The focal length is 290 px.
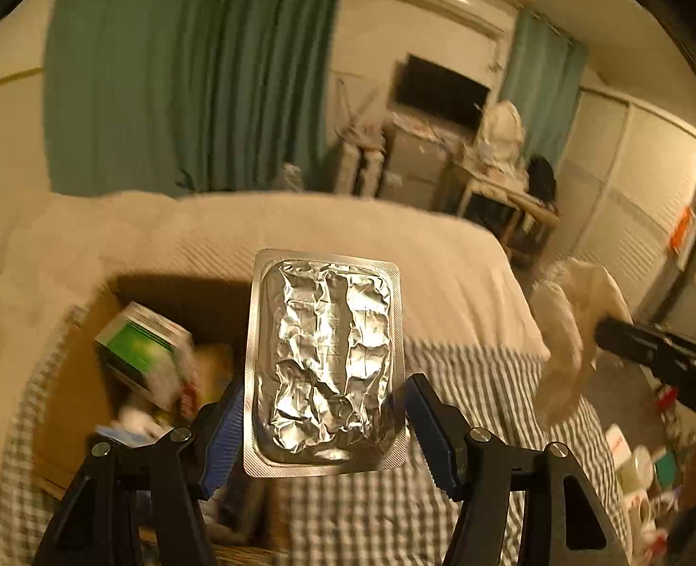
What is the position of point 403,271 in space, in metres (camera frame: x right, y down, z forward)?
(0.111, -0.024, 0.572)

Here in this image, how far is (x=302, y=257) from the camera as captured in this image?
12.3cm

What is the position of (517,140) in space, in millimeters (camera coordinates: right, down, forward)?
(1443, -1217, 1921)

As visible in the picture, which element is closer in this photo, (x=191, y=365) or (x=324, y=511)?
(x=324, y=511)

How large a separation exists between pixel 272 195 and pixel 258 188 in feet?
5.71

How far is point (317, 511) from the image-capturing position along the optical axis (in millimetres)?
264

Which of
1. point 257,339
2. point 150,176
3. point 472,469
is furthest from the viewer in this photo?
point 150,176

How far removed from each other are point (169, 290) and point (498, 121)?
248.6 centimetres

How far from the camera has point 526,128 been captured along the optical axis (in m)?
1.87

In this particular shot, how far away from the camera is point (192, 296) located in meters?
0.32

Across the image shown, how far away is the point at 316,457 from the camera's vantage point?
0.09 metres

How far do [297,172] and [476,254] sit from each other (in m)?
1.39

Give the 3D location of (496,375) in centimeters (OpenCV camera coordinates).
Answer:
(27.8, 16.7, 46.2)

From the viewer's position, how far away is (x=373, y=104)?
1859 millimetres

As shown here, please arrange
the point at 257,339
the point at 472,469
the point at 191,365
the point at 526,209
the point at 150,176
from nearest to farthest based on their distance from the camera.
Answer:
the point at 472,469 < the point at 257,339 < the point at 191,365 < the point at 150,176 < the point at 526,209

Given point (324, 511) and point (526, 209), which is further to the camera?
point (526, 209)

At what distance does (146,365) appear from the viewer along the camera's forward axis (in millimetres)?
239

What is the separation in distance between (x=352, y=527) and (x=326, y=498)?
53mm

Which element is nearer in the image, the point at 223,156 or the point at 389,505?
the point at 389,505

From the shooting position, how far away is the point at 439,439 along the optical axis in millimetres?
76

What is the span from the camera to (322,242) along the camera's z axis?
55.8 cm

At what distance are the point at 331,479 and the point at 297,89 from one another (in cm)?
220.7

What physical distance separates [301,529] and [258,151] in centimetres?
229.2
